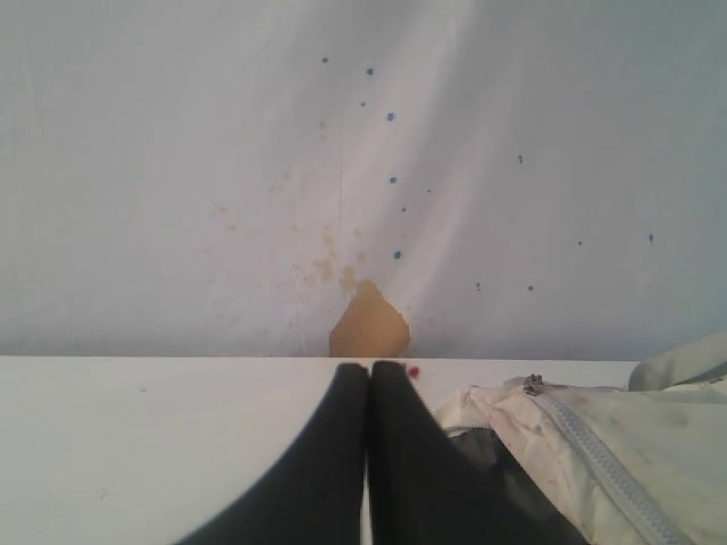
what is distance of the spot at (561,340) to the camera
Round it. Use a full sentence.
The estimated depth of the spot at (561,340) from the camera is 31 inches.
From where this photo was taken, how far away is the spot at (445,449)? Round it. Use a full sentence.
The estimated depth of the spot at (445,449) from the camera is 3 inches.
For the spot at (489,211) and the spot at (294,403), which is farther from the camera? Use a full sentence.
When the spot at (489,211) and the spot at (294,403) are compared by camera distance, the farther is the spot at (489,211).
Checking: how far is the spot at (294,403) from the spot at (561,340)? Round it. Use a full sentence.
The spot at (294,403) and the spot at (561,340) sit about 16 inches from each other.
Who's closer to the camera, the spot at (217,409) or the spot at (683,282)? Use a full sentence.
In this photo, of the spot at (217,409) and the spot at (683,282), the one closer to the camera is the spot at (217,409).
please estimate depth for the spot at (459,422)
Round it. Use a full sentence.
From the viewpoint of this photo, the spot at (459,422) is 18 inches away.
